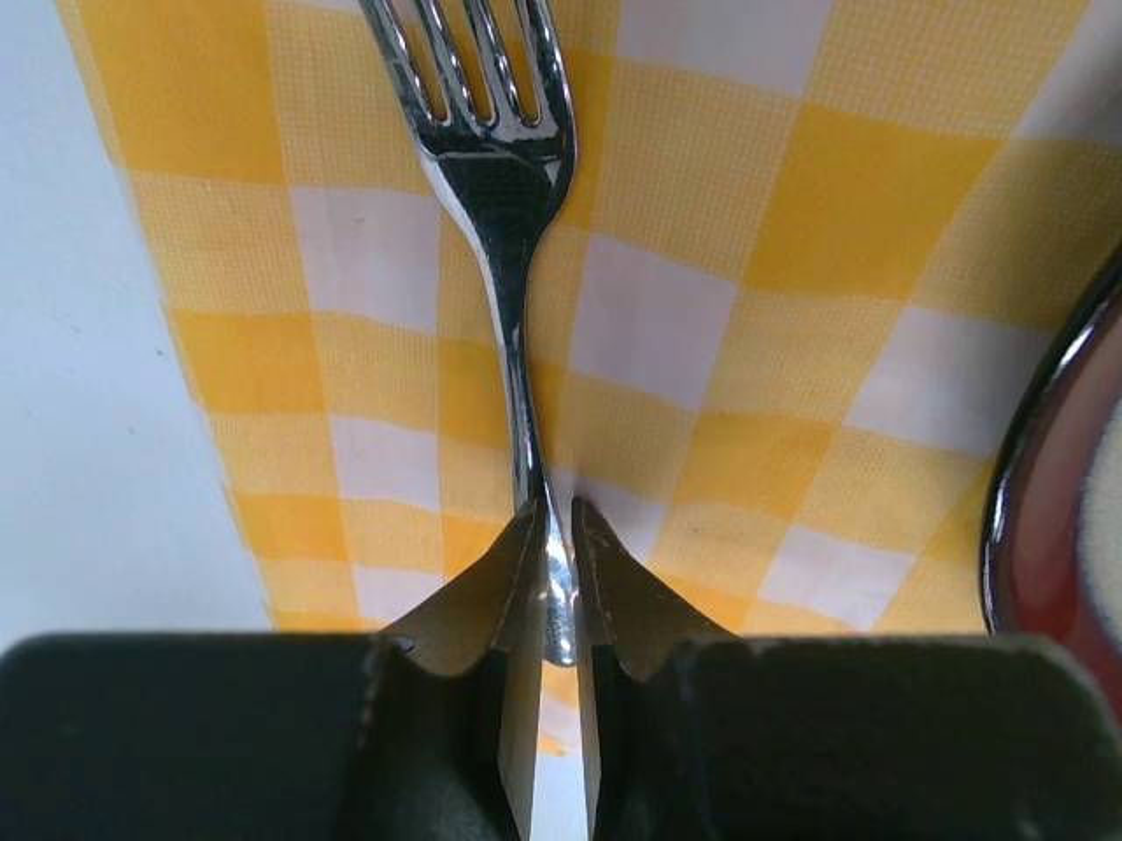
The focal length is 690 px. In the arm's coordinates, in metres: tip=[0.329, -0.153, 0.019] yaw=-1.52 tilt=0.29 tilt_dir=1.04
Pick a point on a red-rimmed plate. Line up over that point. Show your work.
Red-rimmed plate: pixel (1038, 591)
Going straight down, the gripper lands at: (559, 504)
Error right in the image ≈ 0.087 m
Error up in the image ≈ 0.015 m, ignoring height (the point only appears below the landing spot because of the viewpoint)
Image right, in the arm's axes = (cos(yaw), sin(yaw)) = (cos(-1.52), sin(-1.52)) = (0.051, -0.999)
Image up, in the arm's axes = (-sin(yaw), cos(yaw)) = (0.999, 0.051)
Move = error right × image right + error up × image up = 0.087 × (0.051, -0.999) + 0.015 × (0.999, 0.051) = (0.019, -0.086) m
New position = tip + move = (0.329, -0.153) + (0.019, -0.086) = (0.348, -0.239) m
Length of the move = √(0.019² + (-0.086)²) = 0.088 m
Lined up before the move (within 0.02 m)? 0.088 ≥ 0.02, so no
